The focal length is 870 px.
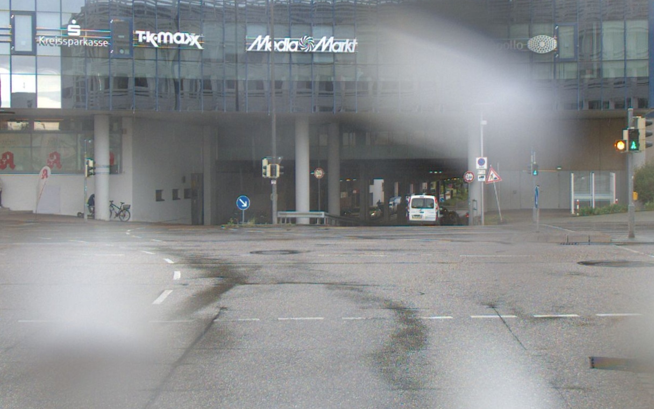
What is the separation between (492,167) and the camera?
4570 centimetres

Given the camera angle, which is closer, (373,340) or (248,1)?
(373,340)

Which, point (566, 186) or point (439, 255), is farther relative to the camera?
point (566, 186)

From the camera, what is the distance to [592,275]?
14.0m

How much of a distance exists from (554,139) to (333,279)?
1725 inches

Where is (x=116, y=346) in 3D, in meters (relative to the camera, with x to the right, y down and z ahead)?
(-1.92, 1.23, 7.90)

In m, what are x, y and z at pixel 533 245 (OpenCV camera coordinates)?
(4.95, 0.92, 21.17)

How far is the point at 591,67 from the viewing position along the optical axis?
52.7 m

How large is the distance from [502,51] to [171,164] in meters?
21.2

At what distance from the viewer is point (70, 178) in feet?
157

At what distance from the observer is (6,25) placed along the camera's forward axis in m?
41.8

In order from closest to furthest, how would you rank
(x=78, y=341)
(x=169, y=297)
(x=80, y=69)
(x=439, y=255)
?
(x=78, y=341)
(x=169, y=297)
(x=439, y=255)
(x=80, y=69)

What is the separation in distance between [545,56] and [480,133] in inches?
228

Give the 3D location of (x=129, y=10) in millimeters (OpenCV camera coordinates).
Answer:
(-10113, -9447, 43663)

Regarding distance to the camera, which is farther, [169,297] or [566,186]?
[566,186]

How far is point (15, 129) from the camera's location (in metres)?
48.6

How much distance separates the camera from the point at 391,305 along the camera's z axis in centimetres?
1039

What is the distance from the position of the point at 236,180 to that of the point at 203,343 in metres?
58.5

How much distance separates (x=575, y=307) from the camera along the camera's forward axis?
10.3 m

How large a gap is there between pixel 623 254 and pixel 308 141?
3346 cm

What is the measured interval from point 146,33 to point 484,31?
60.0ft

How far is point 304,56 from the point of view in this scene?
1844 inches

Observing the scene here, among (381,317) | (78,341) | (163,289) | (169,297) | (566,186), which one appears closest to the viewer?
(78,341)
